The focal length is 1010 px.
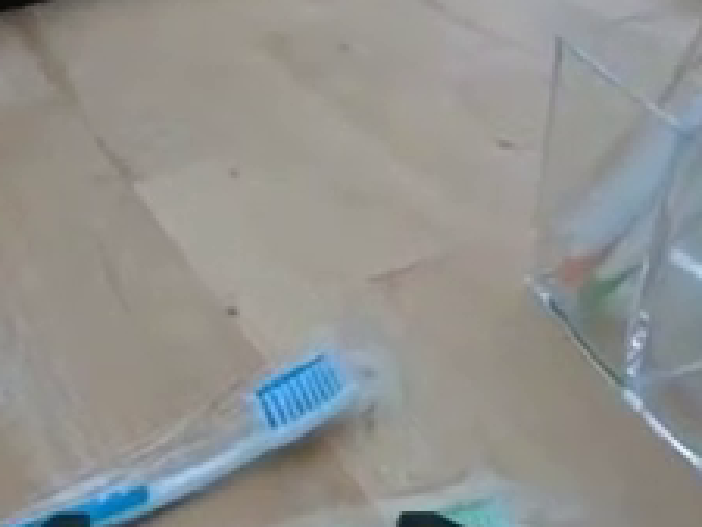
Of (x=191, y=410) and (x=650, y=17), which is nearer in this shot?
(x=191, y=410)

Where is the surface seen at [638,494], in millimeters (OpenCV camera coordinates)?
(68, 57, 260)

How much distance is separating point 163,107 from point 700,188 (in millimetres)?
237

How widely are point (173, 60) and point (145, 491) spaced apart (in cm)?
27.2

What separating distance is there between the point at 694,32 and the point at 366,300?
23.6cm

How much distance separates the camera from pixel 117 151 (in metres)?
0.405

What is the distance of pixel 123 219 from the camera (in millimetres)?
363

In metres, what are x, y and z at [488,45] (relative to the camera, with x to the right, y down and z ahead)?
(0.056, -0.094, 0.475)

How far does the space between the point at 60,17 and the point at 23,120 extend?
0.116 m

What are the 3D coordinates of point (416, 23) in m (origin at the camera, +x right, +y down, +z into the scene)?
(0.027, -0.110, 0.498)

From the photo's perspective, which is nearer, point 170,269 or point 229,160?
point 170,269

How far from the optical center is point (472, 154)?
396mm

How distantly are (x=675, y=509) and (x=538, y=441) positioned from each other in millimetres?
36

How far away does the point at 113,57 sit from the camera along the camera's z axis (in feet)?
1.571

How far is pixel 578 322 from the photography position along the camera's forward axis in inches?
12.11

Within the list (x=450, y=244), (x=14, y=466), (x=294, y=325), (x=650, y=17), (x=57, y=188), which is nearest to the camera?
(x=14, y=466)

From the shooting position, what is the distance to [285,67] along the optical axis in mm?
465

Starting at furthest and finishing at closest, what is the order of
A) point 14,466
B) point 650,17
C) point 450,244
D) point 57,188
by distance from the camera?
point 650,17 > point 57,188 > point 450,244 > point 14,466

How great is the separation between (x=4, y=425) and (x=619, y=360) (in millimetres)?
173

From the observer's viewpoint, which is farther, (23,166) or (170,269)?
(23,166)

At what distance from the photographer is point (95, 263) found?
341mm

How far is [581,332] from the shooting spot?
0.306 meters

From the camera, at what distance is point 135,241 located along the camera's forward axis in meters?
0.351
